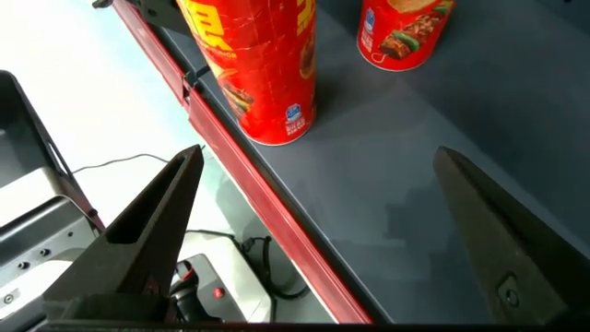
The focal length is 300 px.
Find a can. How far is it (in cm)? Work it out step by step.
Pixel: (402, 23)
Edges: (358, 35), (440, 35)
Span in pixels = 440 - 358 = 82 px
True span ~ 6.4 cm
Depth = focal length * true span / span in pixels = 300 * 6.4 / 82 = 23.4 cm
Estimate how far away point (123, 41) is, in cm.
145.9
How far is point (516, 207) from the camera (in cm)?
8.8
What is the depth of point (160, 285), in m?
0.087
